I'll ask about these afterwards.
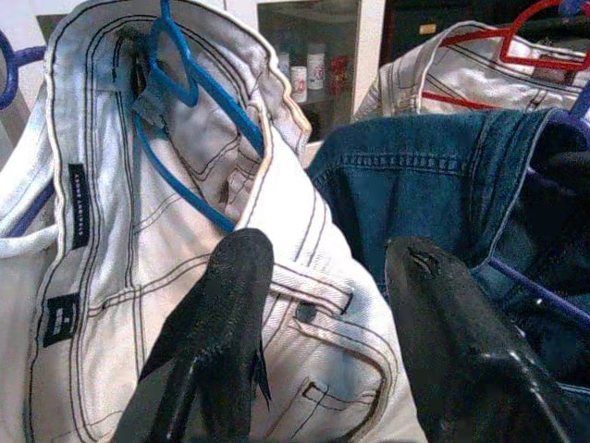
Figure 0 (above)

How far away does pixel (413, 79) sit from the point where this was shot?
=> The camera is 0.394 metres from pixel (413, 79).
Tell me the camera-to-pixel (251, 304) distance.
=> 0.073 metres, roughly.
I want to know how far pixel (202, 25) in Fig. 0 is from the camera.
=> Pixel (202, 25) in Fig. 0 sits about 0.198 metres away.
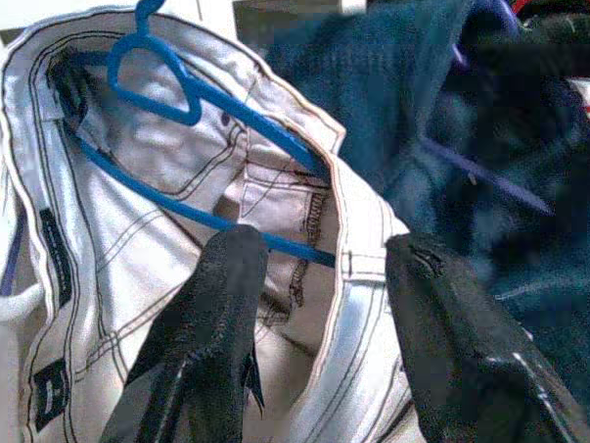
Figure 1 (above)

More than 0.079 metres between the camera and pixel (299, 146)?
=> yep
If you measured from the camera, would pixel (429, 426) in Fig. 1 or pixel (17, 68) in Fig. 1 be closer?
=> Looks like pixel (429, 426) in Fig. 1.
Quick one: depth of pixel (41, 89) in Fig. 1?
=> Pixel (41, 89) in Fig. 1 sits about 0.193 metres away.
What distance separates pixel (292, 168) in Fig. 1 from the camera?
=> It's about 0.185 metres away.
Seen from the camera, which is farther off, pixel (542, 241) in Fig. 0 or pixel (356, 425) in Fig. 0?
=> Farther: pixel (542, 241) in Fig. 0
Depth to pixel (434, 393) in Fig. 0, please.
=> Somewhere near 0.071 metres.
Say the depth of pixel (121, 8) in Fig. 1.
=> Estimated at 0.177 metres.
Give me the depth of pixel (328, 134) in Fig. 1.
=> Pixel (328, 134) in Fig. 1 sits about 0.172 metres away.
